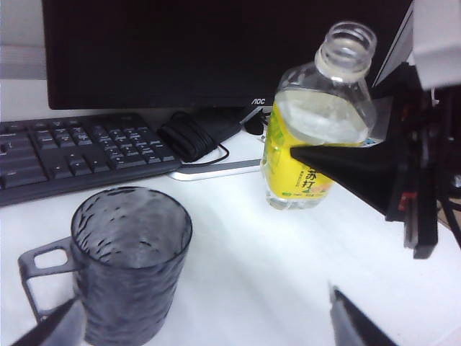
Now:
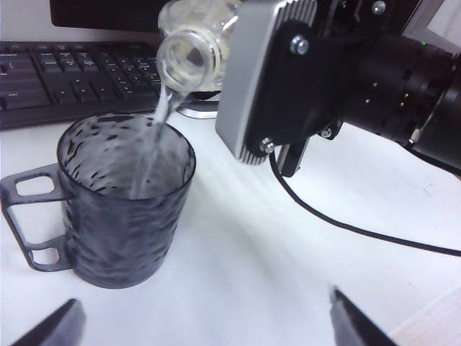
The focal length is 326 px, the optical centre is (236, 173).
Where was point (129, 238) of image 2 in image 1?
[133, 302]
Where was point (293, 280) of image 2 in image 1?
[289, 331]
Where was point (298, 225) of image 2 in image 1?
[289, 276]
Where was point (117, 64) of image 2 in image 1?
[110, 136]
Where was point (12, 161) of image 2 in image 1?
[12, 236]
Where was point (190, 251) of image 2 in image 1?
[187, 311]
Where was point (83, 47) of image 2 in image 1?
[77, 122]
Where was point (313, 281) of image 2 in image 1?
[309, 330]
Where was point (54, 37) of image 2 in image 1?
[49, 115]
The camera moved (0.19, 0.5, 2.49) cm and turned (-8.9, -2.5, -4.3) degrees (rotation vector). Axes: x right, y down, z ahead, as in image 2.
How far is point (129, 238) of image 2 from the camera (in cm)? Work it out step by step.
Same point in image 1: (133, 302)
Lens distortion: small
Corrected for the turn = (133, 302) rotated by (8.9, 2.5, 4.3) degrees = (146, 238)
Shift in x = 146 - 129 = 17 px
Pixels from centre = 146 - 236 = -90 px
Depth = (focal length * move right - pixels from centre * move ahead) / shift = (326 * 0.19 - (-90) * 2.49) / 17 = (61.94 - (-224.1)) / 17 = 286.04 / 17 = 16.8 cm
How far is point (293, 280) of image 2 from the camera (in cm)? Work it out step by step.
Same point in image 1: (289, 331)
Lens distortion: small
Corrected for the turn = (289, 331) rotated by (8.9, 2.5, 4.3) degrees = (291, 277)
Shift in y = 277 - 280 = -3 px, too small to triangulate
Estimated depth: about 27.2 cm
